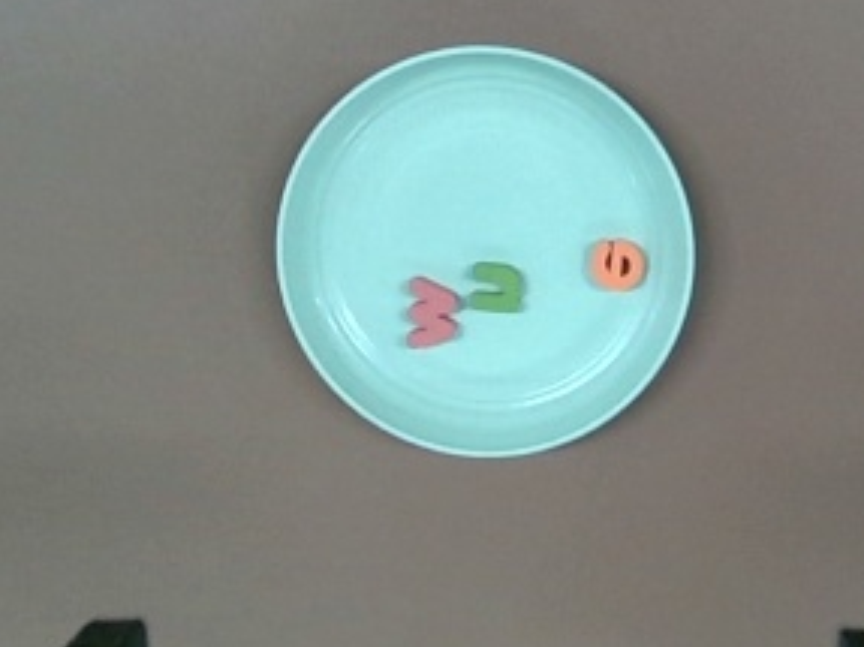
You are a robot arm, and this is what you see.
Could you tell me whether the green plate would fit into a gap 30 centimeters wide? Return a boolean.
true
